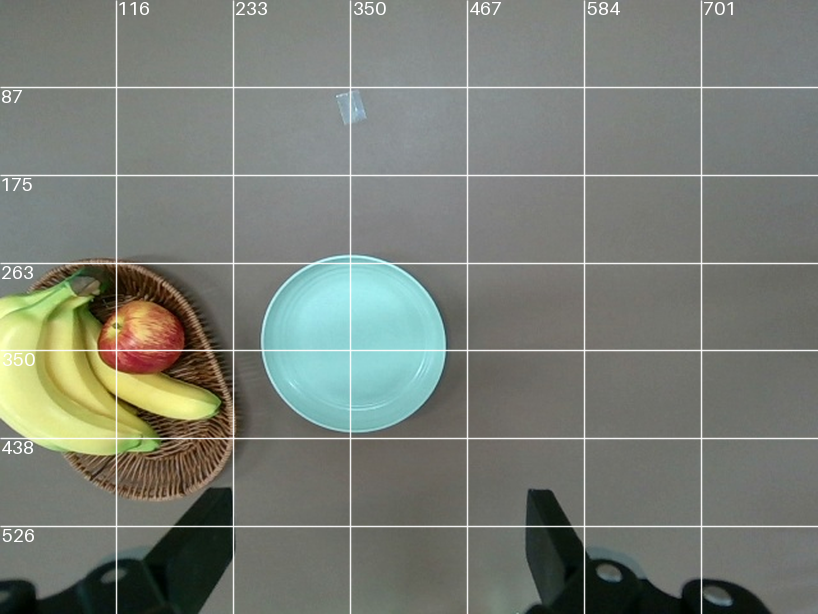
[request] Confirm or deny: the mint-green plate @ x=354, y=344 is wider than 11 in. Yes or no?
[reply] no
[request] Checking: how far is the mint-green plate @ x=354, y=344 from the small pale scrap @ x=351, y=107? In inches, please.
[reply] Somewhere around 9.8 in.
